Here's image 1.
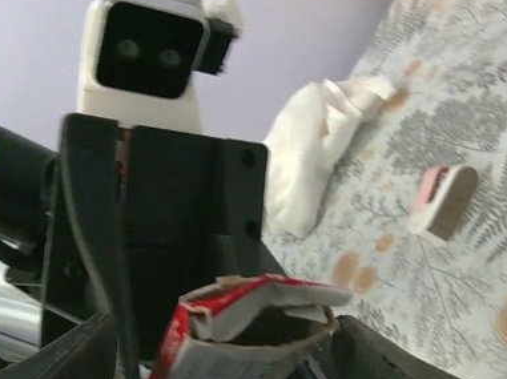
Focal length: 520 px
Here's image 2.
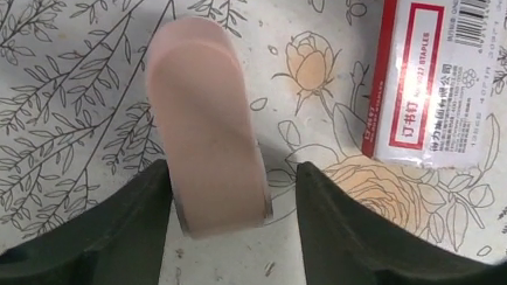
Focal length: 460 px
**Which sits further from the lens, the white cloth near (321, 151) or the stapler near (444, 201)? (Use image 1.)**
The white cloth is deeper.

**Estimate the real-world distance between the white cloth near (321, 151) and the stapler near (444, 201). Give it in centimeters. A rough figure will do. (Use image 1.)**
Somewhere around 21 centimetres.

